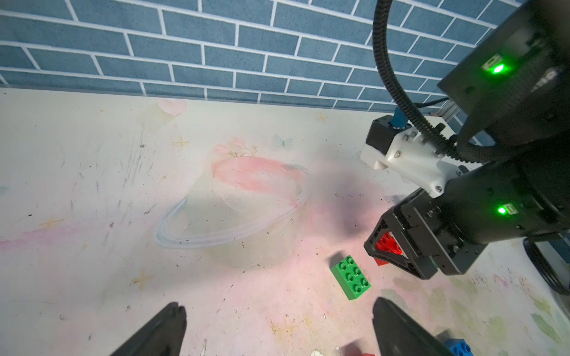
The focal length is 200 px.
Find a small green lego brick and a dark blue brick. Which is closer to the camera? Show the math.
Small green lego brick: pixel (347, 272), depth ≈ 28.1 cm
Dark blue brick: pixel (187, 26), depth ≈ 33.9 cm
Comparison: 28.1 < 33.9
Closer to the camera: small green lego brick
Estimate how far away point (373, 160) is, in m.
0.202
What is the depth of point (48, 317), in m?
0.205
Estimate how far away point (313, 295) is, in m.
0.275
